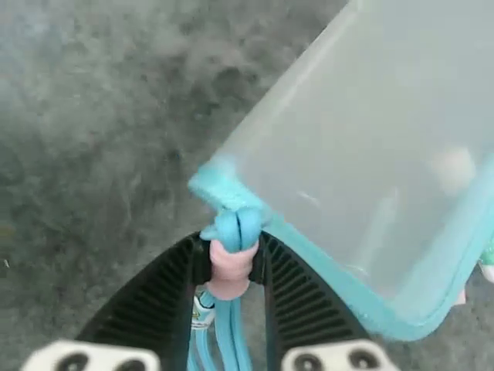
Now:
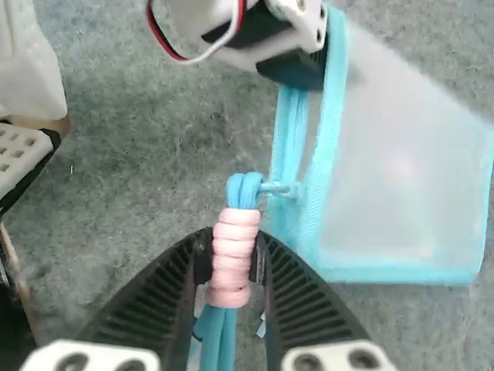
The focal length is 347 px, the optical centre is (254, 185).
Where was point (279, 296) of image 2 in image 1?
on the gripper
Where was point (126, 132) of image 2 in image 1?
[61, 204]
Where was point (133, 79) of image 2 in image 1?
[52, 132]
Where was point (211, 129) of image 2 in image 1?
[166, 178]
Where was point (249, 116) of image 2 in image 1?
[212, 146]
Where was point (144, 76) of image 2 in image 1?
[66, 125]
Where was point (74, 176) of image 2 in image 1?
[12, 270]
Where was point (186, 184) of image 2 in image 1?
[148, 253]
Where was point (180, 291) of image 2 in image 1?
on the gripper
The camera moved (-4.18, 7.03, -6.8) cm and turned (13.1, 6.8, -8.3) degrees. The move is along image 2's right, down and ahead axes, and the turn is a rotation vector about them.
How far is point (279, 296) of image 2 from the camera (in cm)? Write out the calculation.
Match in image 1: it moves with the camera, so can't triangulate
Depth by eye ≈ 9.8 cm
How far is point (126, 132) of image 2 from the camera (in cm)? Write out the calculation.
Match in image 1: (61, 204)
Lens distortion: small
With the camera's turn undone = (61, 204) rotated by (-13.1, -6.8, 8.3) degrees = (-11, 256)
Parallax in x = -11 - 126 = -137 px
Pixels from centre = -11 - 254 = -265 px
Depth = (focal length * move right - pixels from centre * move ahead) / parallax = (347 * (-4.18) - (-265) * (-6.8)) / (-137) = (-1450.46 - 1802) / (-137) = -3252.46 / (-137) = 23.7 cm
